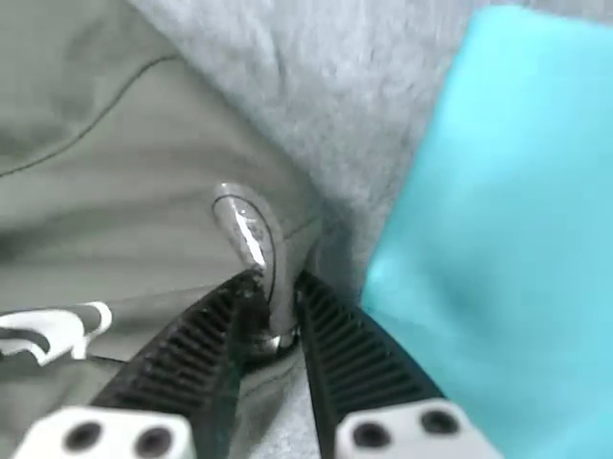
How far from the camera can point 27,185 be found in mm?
145

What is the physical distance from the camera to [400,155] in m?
0.151

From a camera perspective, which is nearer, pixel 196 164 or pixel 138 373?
pixel 138 373

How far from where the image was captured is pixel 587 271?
0.124 m

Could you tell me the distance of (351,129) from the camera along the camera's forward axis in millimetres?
148

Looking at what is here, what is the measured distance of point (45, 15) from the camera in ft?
0.427

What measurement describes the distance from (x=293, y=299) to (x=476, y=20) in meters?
0.094

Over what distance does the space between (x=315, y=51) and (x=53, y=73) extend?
0.082 meters

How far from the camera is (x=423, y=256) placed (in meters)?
0.132

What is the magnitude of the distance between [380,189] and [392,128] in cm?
2.2

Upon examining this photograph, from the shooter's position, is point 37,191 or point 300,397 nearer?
point 37,191

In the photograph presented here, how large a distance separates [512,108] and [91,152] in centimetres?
12.7

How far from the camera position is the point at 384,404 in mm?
83

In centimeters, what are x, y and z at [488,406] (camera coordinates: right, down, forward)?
(6.1, 5.9, 14.2)

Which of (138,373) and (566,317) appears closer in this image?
(138,373)

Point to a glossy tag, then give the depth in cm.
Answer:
[244, 230], 13.5 cm

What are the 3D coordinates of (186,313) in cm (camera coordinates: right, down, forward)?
(-2.8, 2.2, 10.8)

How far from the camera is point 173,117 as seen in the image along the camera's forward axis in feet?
0.455
